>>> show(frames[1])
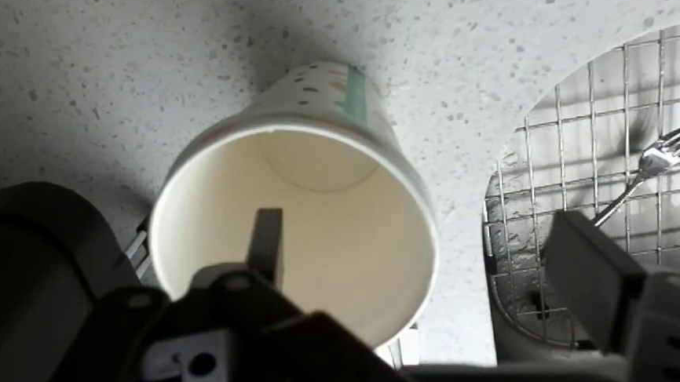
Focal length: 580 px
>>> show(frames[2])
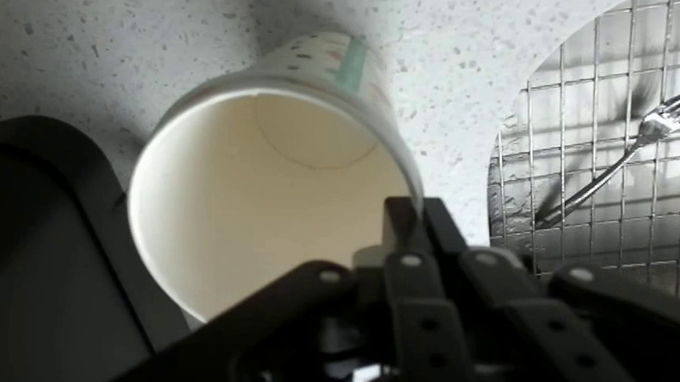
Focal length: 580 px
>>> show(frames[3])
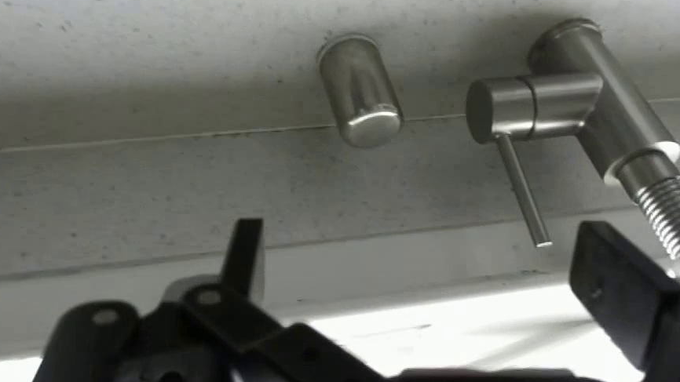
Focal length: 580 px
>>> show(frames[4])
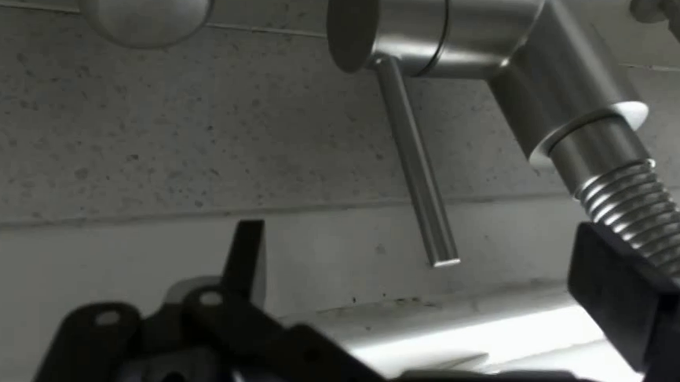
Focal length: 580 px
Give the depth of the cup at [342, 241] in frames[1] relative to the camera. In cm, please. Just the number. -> 24.2
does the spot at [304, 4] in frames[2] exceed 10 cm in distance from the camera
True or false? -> true
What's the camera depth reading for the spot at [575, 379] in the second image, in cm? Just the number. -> 8.6
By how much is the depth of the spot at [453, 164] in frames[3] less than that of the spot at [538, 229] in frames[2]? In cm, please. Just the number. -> 13.4
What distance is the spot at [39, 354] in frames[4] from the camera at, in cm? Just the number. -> 17.1
